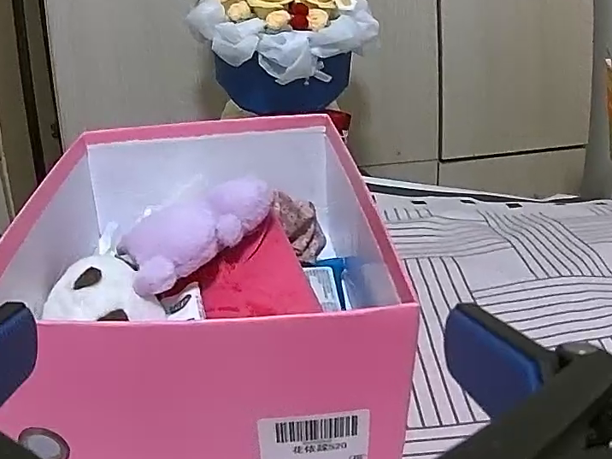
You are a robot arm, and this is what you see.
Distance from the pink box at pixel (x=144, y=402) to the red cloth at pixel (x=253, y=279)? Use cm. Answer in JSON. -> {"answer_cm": 14.9}
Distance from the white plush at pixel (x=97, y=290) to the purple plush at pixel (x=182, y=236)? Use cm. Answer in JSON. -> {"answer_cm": 6.6}
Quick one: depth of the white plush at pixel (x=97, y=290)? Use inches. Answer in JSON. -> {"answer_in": 14.0}
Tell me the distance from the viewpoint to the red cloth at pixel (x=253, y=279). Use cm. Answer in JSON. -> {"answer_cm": 39.6}
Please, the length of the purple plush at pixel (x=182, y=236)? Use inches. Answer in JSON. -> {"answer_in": 3.8}
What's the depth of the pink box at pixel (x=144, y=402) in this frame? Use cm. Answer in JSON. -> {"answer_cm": 26.0}
